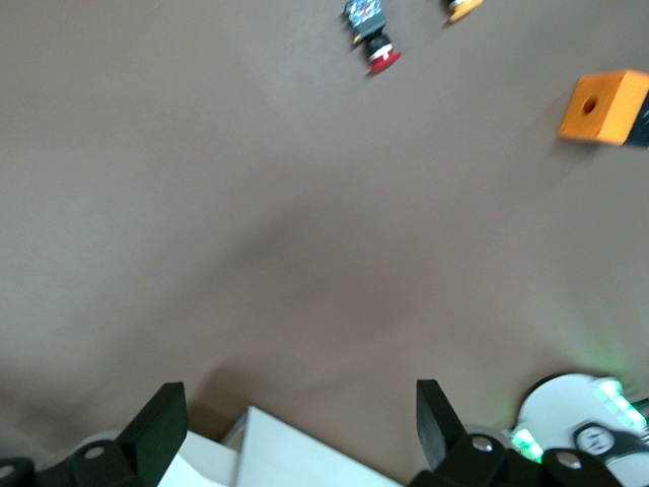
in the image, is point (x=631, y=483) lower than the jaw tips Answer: yes
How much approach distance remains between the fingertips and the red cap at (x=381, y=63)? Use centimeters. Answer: around 31 centimeters
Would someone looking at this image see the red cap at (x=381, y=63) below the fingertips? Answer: no
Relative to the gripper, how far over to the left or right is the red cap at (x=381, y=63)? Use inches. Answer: right by 3 inches
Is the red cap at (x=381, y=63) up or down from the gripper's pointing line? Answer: up
